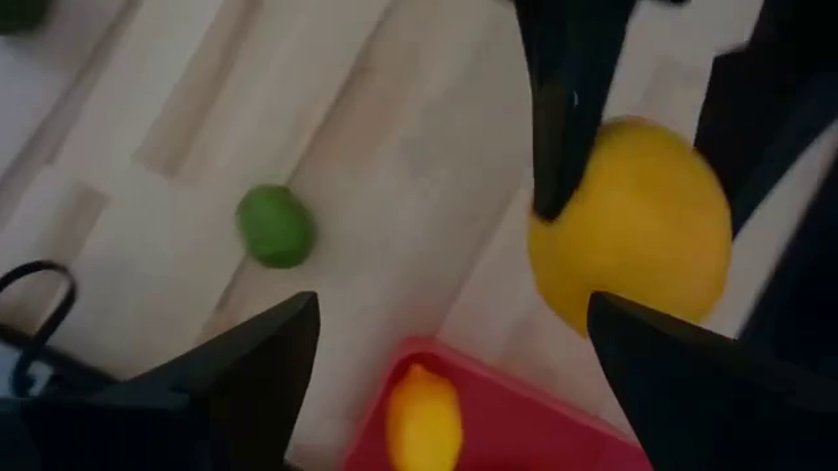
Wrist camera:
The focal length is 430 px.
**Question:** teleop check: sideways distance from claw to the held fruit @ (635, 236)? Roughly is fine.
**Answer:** Maybe 5 cm right.

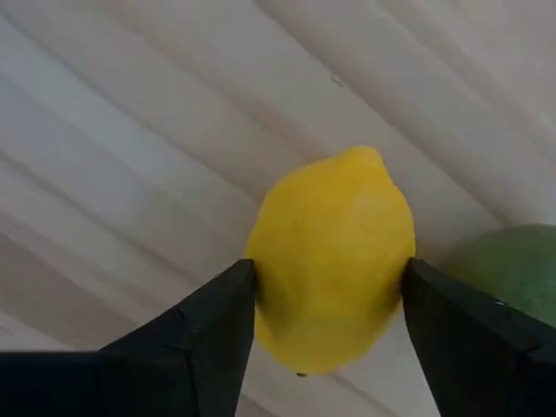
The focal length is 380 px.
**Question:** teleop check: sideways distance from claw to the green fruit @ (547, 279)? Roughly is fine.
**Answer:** Maybe 6 cm right.

